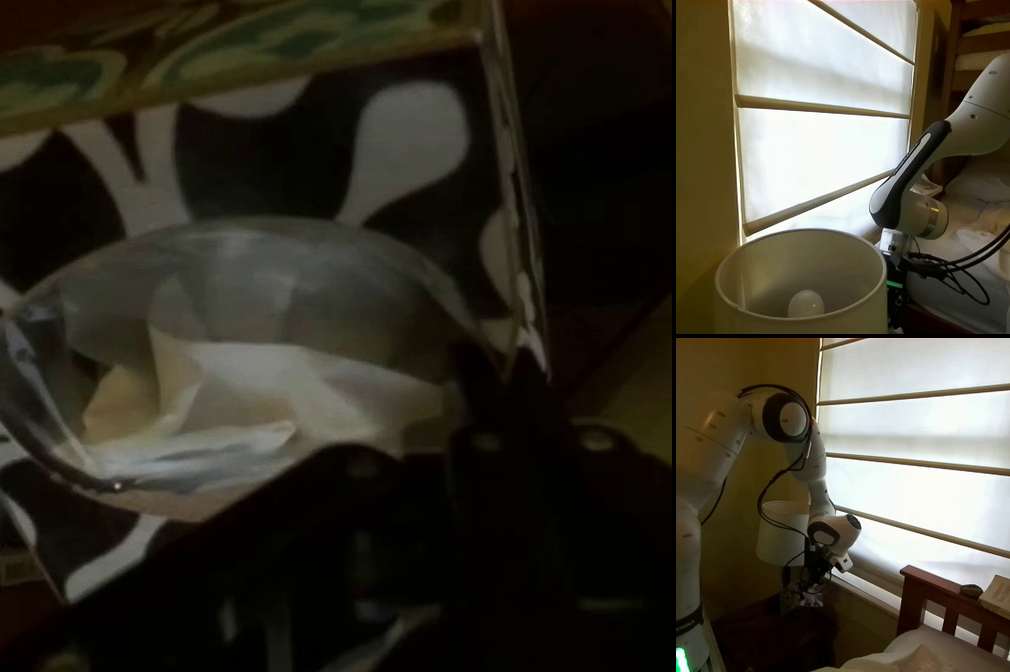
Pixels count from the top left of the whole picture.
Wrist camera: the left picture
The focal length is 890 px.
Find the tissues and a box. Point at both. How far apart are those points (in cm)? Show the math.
Tissues: at (309, 399), depth ≈ 15.9 cm
Box: at (216, 182), depth ≈ 14.8 cm
Gap across the image ≈ 4.0 cm
Depth gap = 15.9 − 14.8 = 1.1 cm
Distance = √(gap across the image² + depth gap²) = √(4.0² + 1.1²) = 4.1 cm
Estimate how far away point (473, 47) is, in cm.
13.4
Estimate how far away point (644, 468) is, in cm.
12.2
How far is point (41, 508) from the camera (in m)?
0.18
